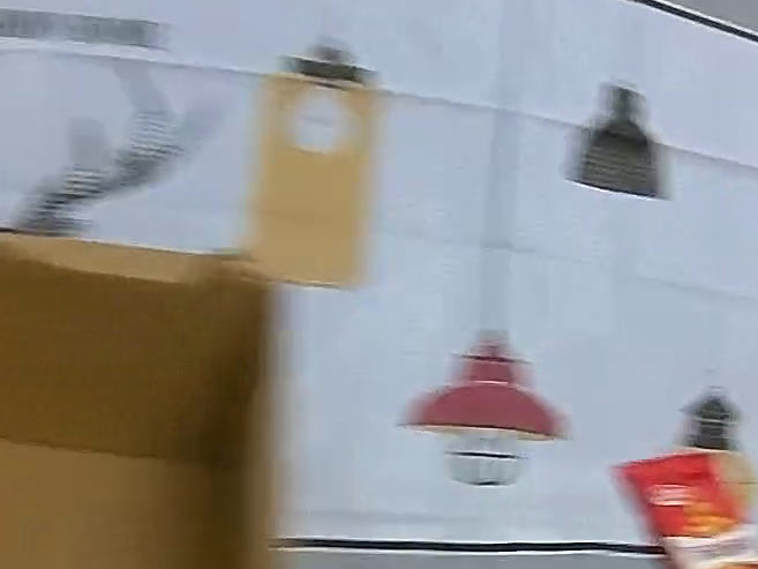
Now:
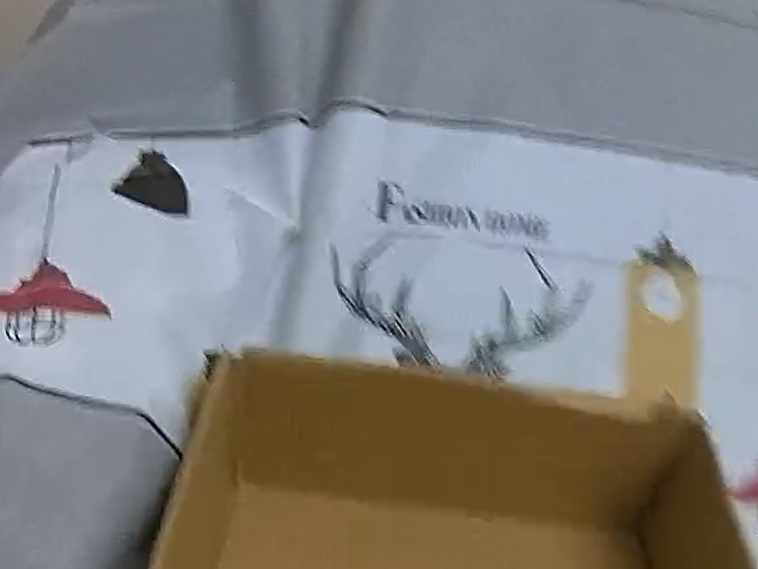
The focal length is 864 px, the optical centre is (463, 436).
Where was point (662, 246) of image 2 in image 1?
[326, 52]
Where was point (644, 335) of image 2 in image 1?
[285, 174]
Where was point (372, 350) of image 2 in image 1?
out of view
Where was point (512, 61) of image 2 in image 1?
out of view
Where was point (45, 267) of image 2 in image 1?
out of view
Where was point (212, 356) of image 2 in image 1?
out of view
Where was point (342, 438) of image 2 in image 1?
out of view
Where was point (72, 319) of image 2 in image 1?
out of view
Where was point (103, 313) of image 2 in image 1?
out of view
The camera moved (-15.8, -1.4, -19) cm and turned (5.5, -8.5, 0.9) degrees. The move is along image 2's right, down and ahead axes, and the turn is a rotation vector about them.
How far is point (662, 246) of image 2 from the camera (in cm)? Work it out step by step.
Match in image 1: (326, 52)
Lens distortion: too large to triangulate
Estimated depth ≈ 62.8 cm
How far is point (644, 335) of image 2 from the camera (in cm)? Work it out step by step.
Match in image 1: (285, 174)
Lens distortion: too large to triangulate
Estimated depth ≈ 62.2 cm
